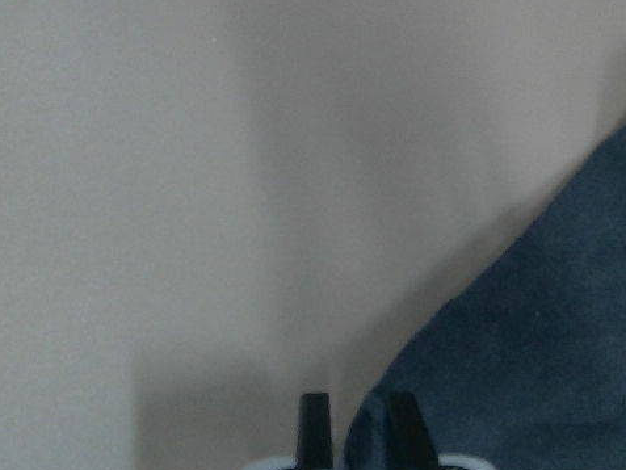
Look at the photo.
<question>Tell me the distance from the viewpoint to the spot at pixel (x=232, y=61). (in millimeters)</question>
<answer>205 millimeters</answer>
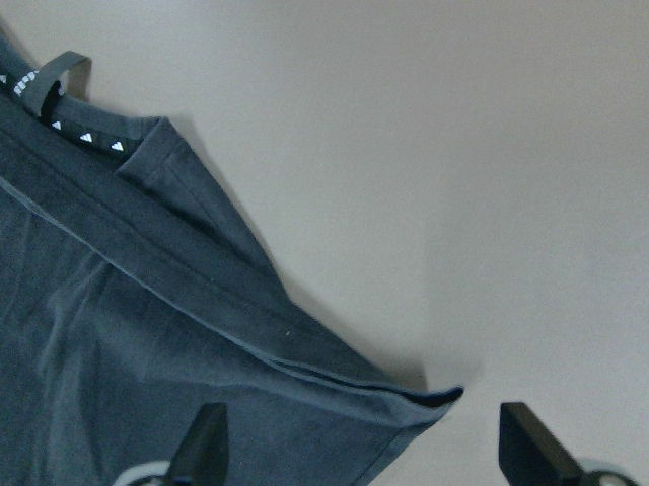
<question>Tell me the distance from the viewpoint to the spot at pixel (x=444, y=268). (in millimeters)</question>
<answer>257 millimeters</answer>
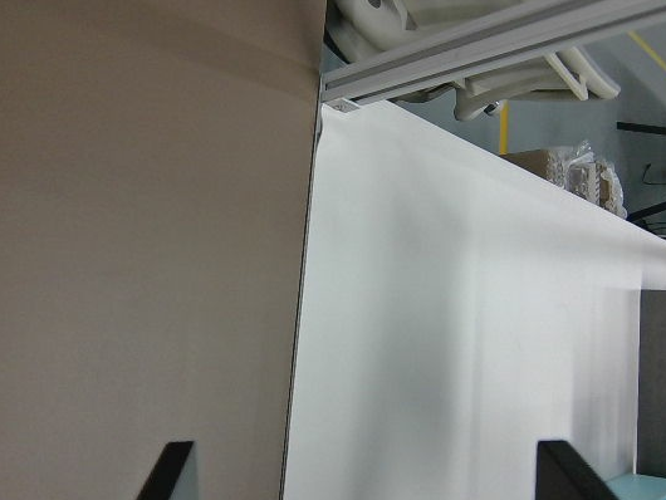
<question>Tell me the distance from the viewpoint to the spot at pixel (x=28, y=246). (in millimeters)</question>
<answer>385 millimeters</answer>
